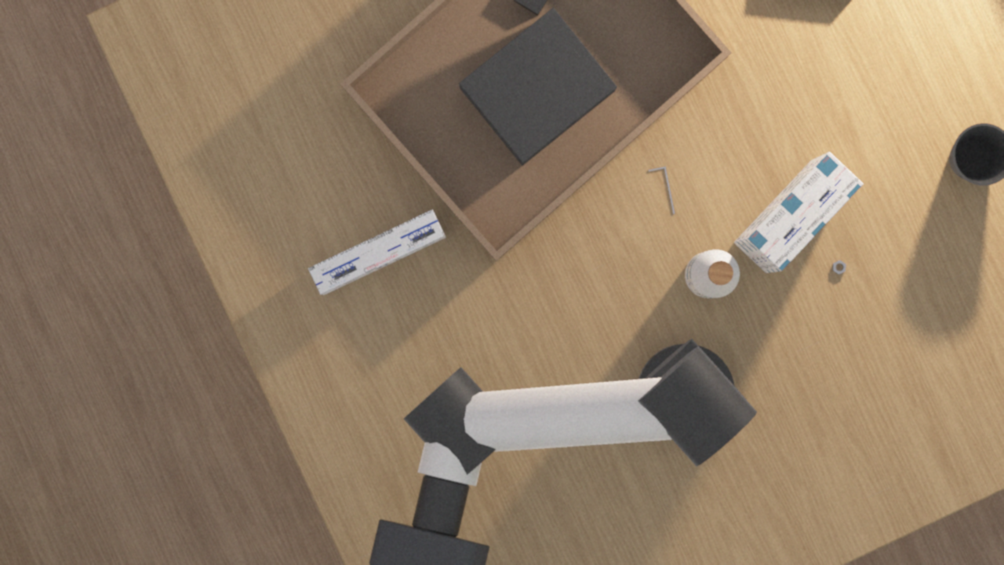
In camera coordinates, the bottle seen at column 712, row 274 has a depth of 3.7 m.
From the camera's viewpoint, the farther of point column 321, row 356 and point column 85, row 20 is point column 85, row 20.
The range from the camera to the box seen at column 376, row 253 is 3.8 m.
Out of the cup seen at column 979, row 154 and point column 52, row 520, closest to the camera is the cup seen at column 979, row 154.
